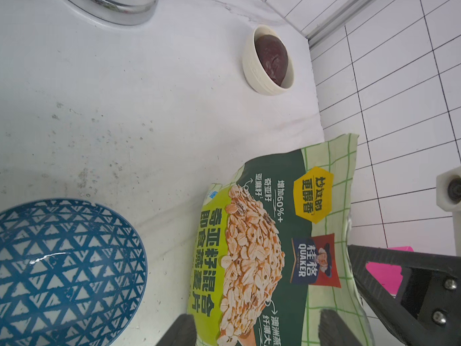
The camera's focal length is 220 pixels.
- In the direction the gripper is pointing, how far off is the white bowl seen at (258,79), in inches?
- 14.5 in
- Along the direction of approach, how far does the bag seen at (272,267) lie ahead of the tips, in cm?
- 9.5 cm
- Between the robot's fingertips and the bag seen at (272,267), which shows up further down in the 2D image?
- The robot's fingertips
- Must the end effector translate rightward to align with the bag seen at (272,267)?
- Yes
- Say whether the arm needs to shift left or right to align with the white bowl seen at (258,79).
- Right
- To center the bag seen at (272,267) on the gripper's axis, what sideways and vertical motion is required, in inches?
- Right: 0.9 in, down: 2.5 in
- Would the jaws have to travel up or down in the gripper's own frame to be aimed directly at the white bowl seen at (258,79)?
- Up
